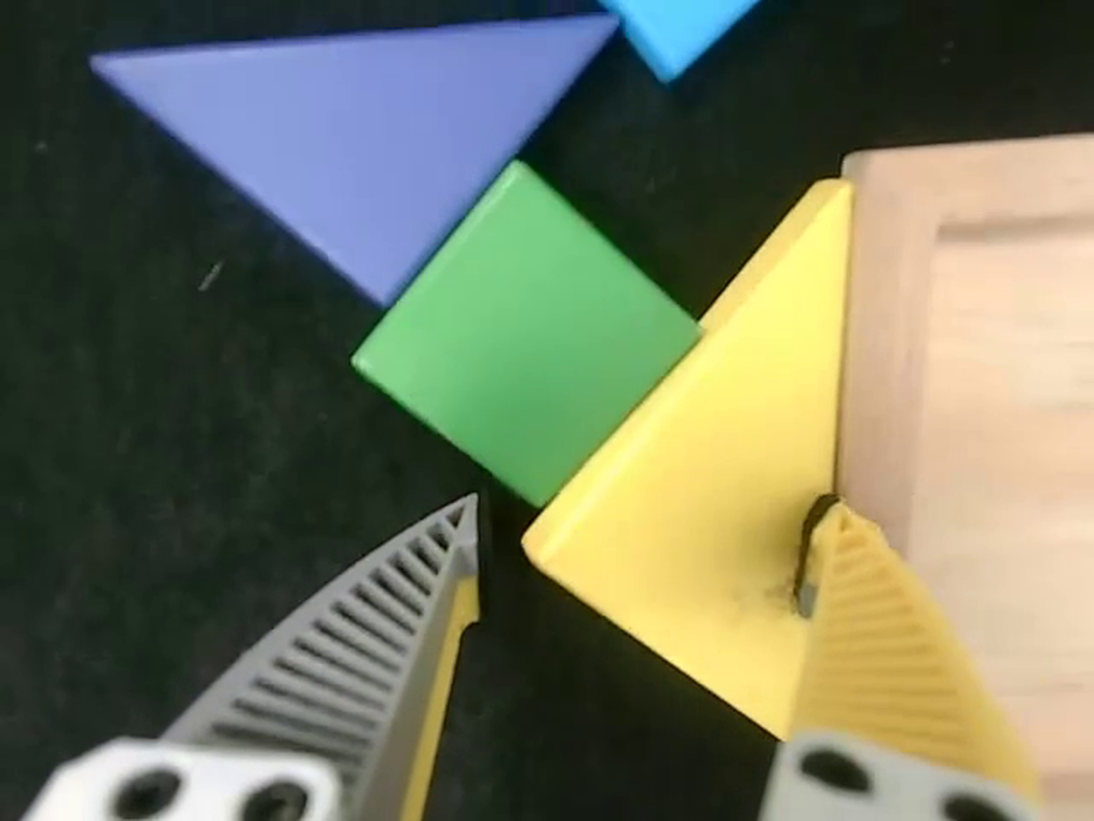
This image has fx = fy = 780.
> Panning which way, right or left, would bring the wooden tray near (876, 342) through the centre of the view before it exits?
right
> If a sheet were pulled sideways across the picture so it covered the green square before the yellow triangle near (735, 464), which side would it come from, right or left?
left
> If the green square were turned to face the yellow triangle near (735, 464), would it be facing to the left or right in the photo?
right
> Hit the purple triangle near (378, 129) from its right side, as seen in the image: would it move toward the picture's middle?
no
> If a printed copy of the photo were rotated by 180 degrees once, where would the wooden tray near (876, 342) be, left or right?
left
